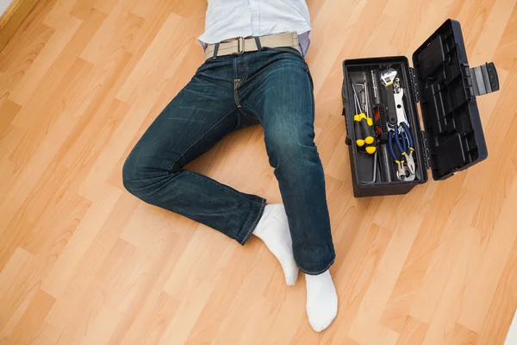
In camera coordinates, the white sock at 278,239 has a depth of 1.9 m.
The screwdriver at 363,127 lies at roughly 1.9 m from the camera.
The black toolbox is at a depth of 1.8 m.
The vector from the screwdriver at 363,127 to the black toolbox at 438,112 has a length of 0.2 m.
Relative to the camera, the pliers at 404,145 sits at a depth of 1.9 m.
